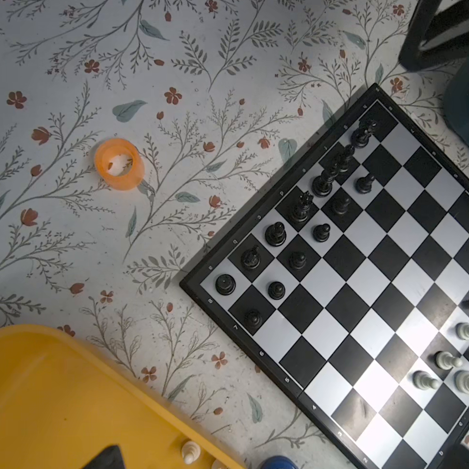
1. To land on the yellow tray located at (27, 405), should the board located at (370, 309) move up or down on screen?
down
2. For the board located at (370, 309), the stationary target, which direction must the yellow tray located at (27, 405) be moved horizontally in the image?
right
